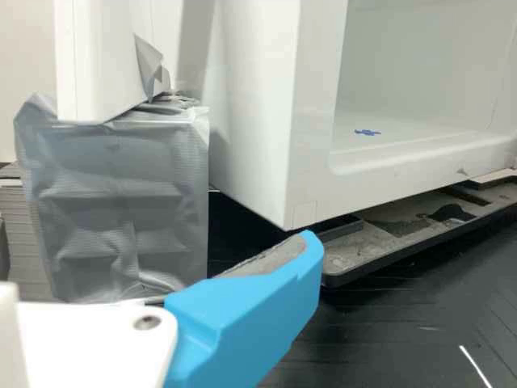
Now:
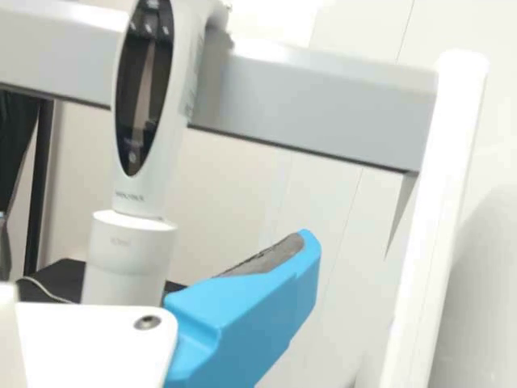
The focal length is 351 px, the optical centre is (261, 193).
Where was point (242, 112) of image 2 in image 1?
out of view
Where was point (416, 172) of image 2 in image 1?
out of view
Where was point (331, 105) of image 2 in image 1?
out of view
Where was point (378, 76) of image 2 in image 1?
out of view
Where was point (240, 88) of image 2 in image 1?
out of view
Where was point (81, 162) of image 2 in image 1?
out of view
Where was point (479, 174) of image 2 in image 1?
out of view
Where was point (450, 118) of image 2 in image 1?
out of view
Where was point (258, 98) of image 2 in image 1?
out of view
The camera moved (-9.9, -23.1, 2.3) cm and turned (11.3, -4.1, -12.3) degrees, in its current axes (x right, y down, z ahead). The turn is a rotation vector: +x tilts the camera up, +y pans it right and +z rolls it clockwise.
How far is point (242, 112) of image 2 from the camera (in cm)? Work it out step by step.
Match in image 1: out of view, so can't triangulate
Depth by eye ≈ 18.1 cm
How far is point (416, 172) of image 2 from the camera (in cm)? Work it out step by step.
Match in image 1: out of view, so can't triangulate
Depth by eye ≈ 17.4 cm
